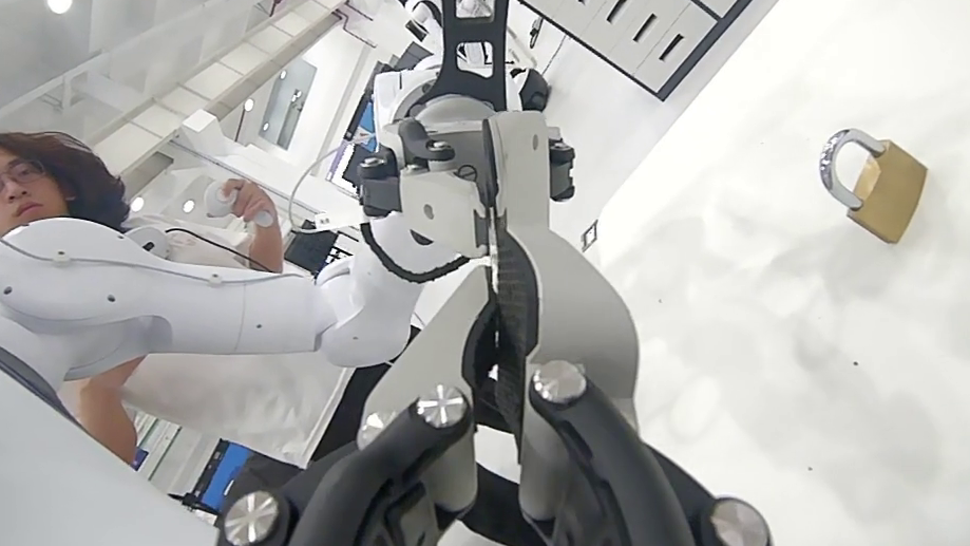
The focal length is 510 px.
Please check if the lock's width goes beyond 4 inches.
No
